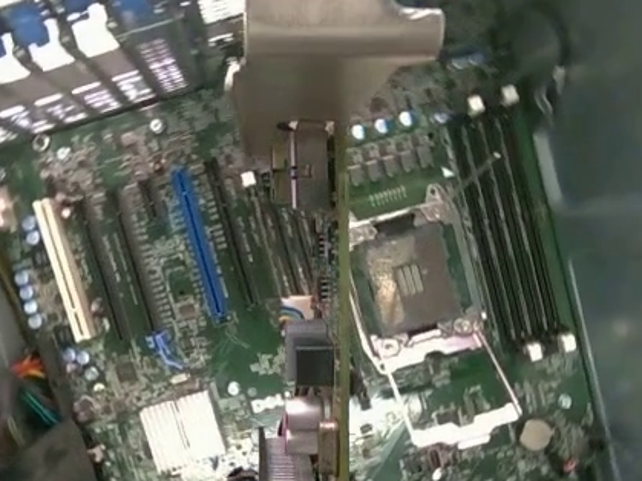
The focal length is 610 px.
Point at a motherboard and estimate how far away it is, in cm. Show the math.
Location: (163, 270)
Edges: (43, 362), (555, 247)
Apparent size = √((555 − 43)² + (362 − 247)²) = 525 px
Physical size ≈ 31.3 cm
Depth = focal length × physical size ÷ apparent size = 610 × 31.3 ÷ 525 = 36.4 cm
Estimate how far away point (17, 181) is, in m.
0.363
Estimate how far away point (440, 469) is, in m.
0.365
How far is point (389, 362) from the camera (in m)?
0.360
